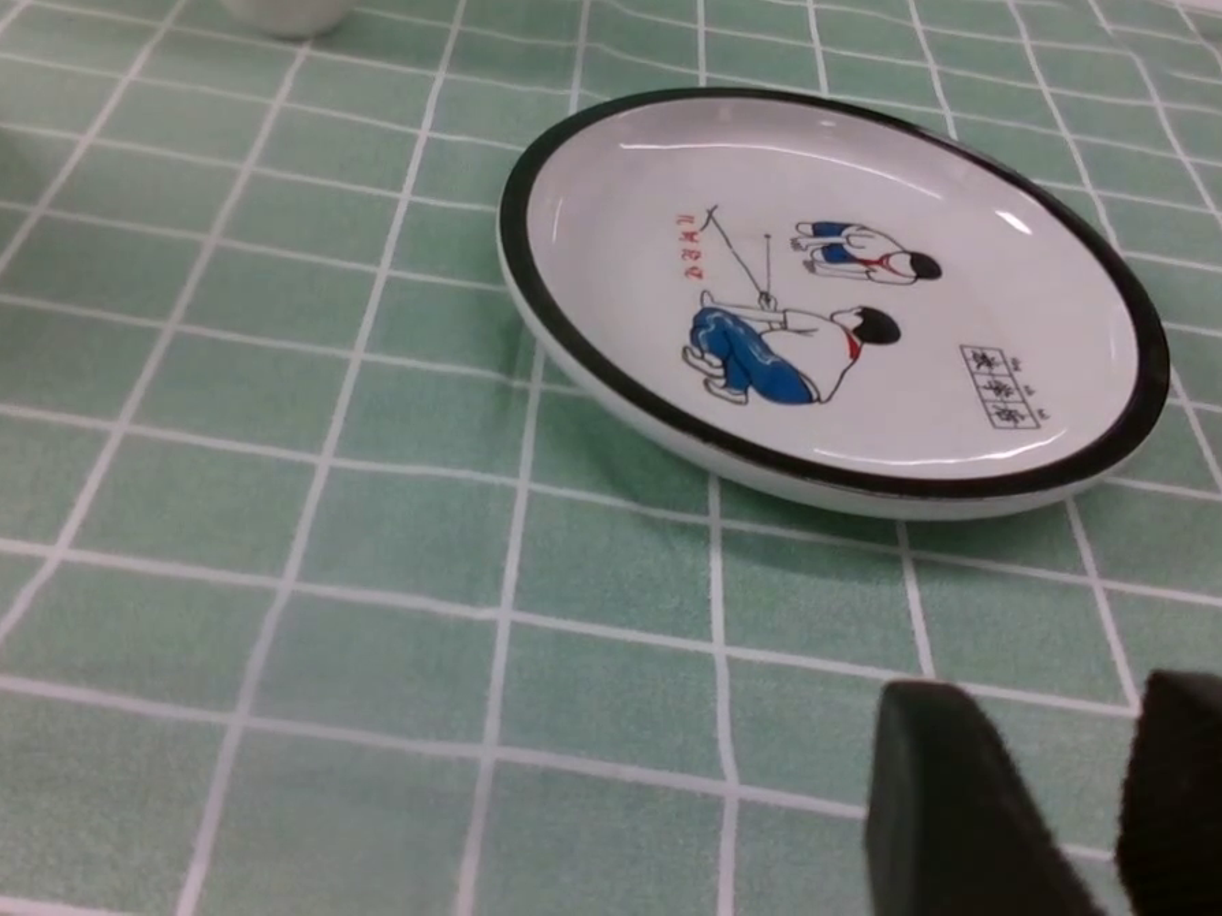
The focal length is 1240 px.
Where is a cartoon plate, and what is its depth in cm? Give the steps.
Location: (819, 295)
Endpoints: (501, 200), (1160, 410)
Span in pixels = √((1160 − 501)² + (410 − 200)²) = 692 px
Real span ≈ 19.4 cm
Distance = focal length × real span / span in pixels = 1240 × 19.4 / 692 = 34.8 cm
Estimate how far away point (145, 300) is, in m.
0.335
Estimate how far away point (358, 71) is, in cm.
44.4
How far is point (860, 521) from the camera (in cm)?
32.2
